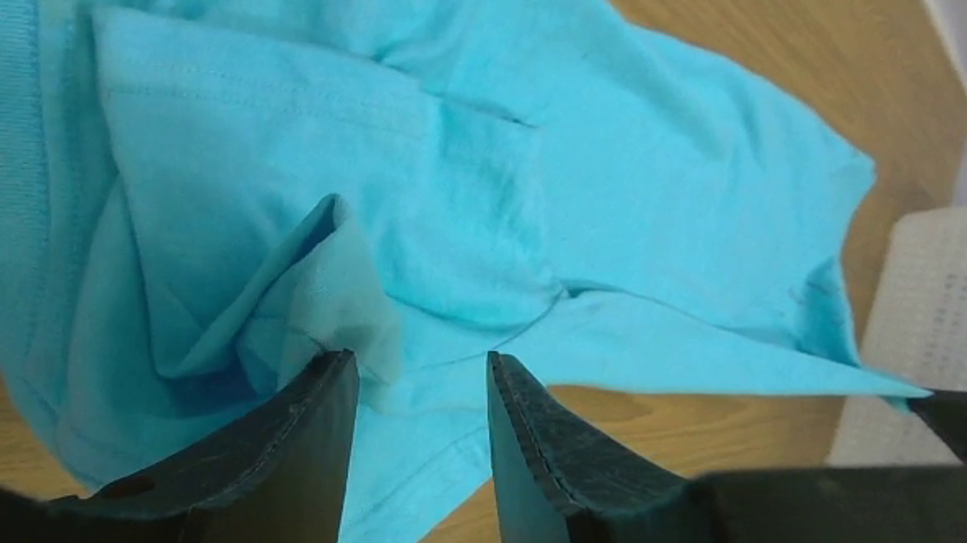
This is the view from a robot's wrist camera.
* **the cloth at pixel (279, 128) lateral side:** left
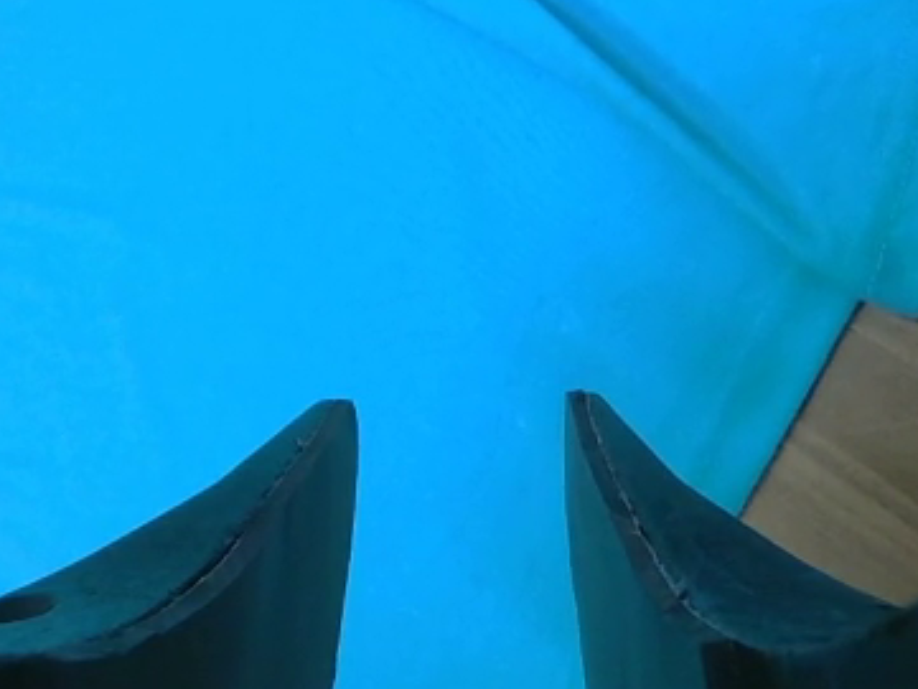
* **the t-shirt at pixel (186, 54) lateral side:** left
